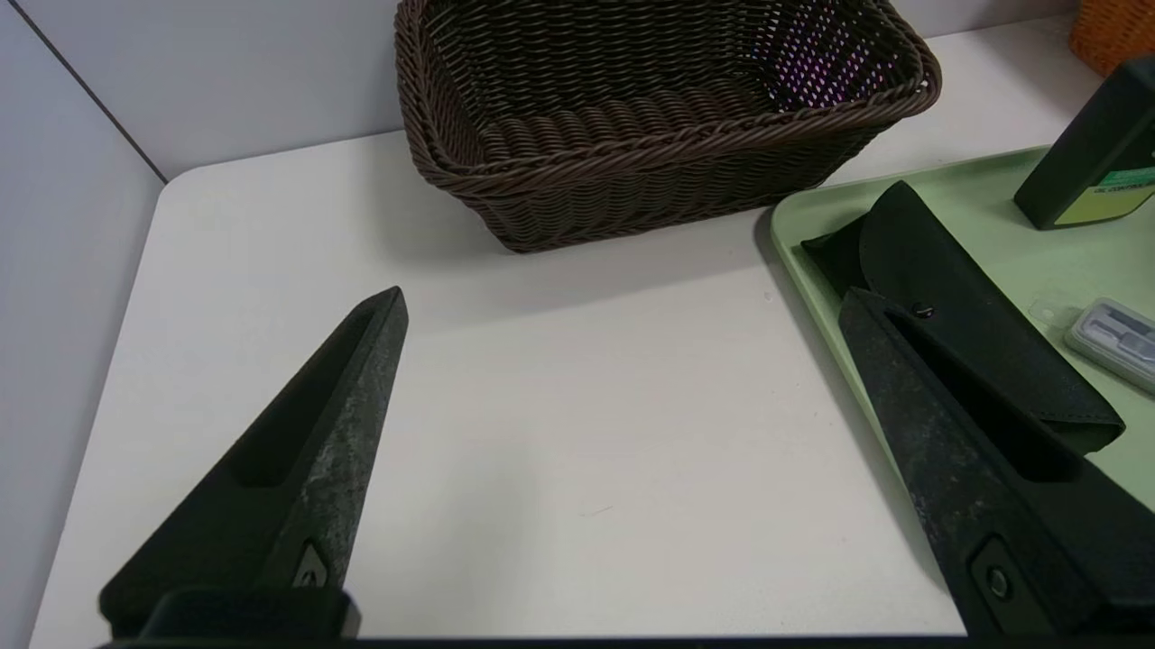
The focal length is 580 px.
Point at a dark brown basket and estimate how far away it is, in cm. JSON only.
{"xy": [615, 118], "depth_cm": 44.9}
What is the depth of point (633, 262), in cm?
38.0
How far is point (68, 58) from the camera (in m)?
0.383
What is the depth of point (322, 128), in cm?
46.2
